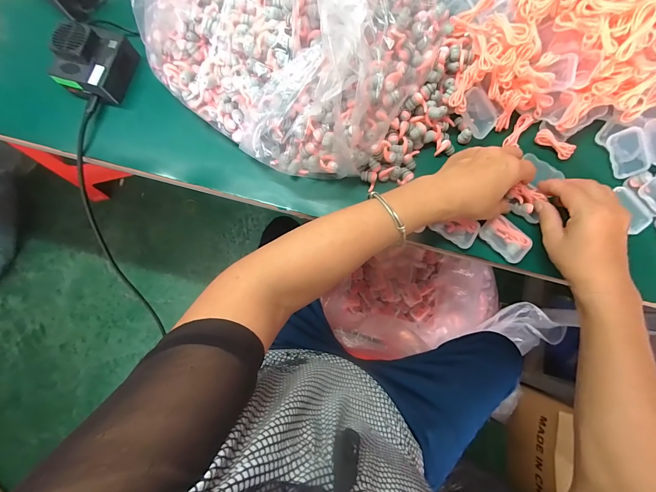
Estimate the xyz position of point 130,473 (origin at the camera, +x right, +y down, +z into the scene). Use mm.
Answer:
(-96, 110, 140)

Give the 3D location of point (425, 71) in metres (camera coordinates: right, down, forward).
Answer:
(0.108, -0.193, 0.321)

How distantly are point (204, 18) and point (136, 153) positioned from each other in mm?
173

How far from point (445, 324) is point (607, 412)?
0.546 meters

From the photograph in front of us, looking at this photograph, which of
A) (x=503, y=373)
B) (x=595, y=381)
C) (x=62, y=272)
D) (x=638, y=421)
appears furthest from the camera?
(x=62, y=272)

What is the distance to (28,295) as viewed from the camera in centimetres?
100.6

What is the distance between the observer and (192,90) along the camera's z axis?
32.7cm

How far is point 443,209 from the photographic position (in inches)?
10.83

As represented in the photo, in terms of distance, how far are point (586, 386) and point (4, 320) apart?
159.4 centimetres

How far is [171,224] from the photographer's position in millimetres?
1039

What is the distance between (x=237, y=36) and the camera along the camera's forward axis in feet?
1.014

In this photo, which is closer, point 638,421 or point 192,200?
point 638,421

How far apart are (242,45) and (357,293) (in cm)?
63.8

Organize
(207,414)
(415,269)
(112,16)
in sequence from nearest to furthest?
1. (207,414)
2. (112,16)
3. (415,269)

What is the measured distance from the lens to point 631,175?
0.354m

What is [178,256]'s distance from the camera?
1.014 meters

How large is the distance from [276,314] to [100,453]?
5.07 inches

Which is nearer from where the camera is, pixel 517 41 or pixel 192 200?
pixel 517 41

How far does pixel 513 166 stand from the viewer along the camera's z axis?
11.16 inches

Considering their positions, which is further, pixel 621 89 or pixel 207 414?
pixel 621 89

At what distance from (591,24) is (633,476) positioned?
41.5 centimetres

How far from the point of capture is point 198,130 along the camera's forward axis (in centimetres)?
36.1

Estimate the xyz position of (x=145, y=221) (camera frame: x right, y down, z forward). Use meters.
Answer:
(-0.659, -0.090, 1.046)
